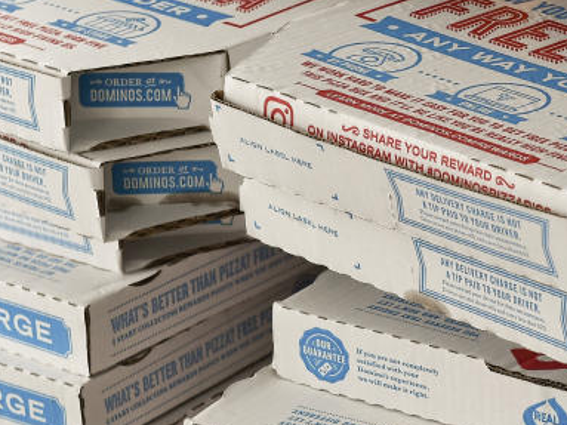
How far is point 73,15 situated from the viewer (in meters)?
1.59

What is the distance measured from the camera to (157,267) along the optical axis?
1.61m

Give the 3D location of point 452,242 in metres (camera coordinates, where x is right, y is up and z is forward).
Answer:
(0.12, -0.02, 1.31)

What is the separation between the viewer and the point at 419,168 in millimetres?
1298

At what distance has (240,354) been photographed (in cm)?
172

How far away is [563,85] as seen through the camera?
1367mm

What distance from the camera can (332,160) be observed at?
4.45ft

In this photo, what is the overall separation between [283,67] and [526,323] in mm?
287

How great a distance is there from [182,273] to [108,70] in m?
0.22

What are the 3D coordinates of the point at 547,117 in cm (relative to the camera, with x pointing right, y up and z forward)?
(19, 7, 132)

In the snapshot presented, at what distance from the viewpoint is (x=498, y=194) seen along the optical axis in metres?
1.25

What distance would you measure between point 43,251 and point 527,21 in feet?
1.56

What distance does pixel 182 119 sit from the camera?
1.54 m

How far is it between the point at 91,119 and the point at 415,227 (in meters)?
0.34

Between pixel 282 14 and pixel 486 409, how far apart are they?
1.26 ft

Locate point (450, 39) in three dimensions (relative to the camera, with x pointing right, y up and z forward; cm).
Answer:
(13, 14, 146)

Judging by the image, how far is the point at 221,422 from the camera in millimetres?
1528

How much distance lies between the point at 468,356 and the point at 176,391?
13.3 inches
